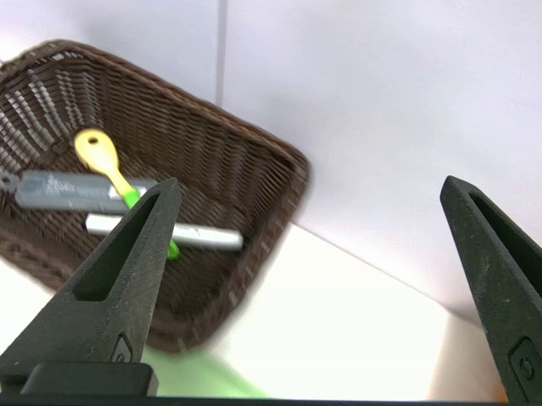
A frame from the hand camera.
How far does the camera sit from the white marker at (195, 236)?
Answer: 0.352 m
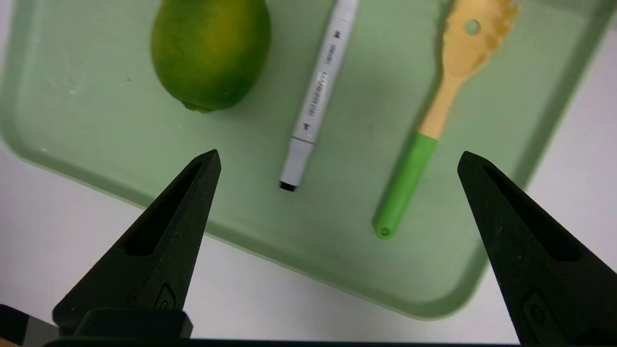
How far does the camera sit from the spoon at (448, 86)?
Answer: 0.199 m
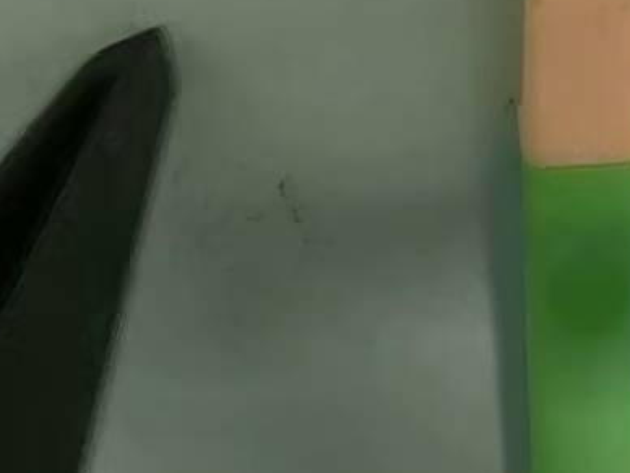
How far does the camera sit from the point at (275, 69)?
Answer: 0.119 m
